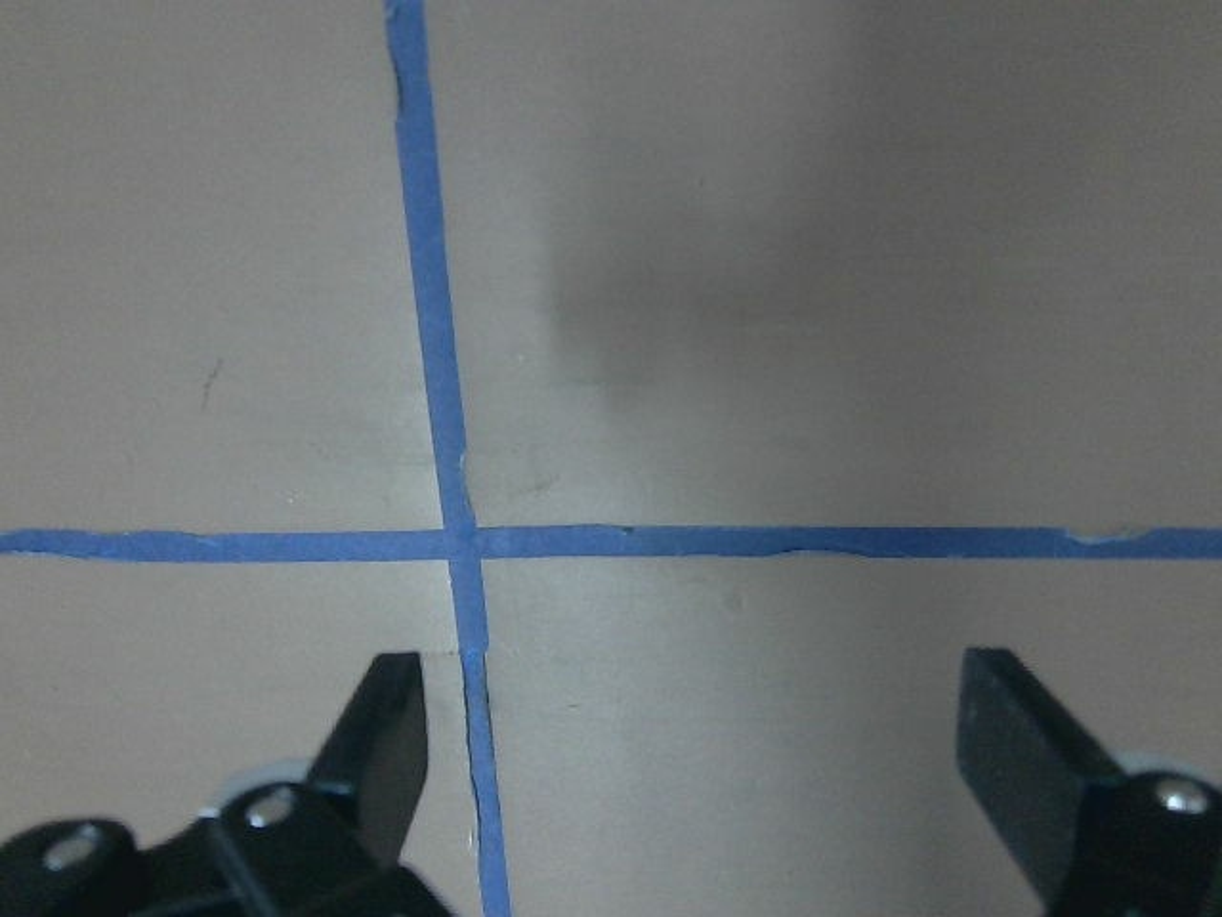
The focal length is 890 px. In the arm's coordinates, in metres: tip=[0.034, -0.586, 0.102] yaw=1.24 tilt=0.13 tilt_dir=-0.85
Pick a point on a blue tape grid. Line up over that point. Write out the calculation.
Blue tape grid: pixel (461, 543)
Where the gripper would land: (697, 475)
Gap right in the picture ≈ -0.072 m
Gap up in the picture ≈ -0.022 m
Picture right, in the arm's axes = (cos(yaw), sin(yaw)) = (cos(1.24), sin(1.24)) = (0.325, 0.946)
Picture up, in the arm's axes = (-sin(yaw), cos(yaw)) = (-0.946, 0.325)
Move = gap right × picture right + gap up × picture up = -0.072 × (0.325, 0.946) + (-0.022) × (-0.946, 0.325) = (-0.003, -0.075) m
New position = tip + move = (0.034, -0.586) + (-0.003, -0.075) = (0.031, -0.661) m
Length of the move = √((-0.003)² + (-0.075)²) = 0.075 m
Lined up already (within 0.02 m)? 0.075 ≥ 0.02, so no
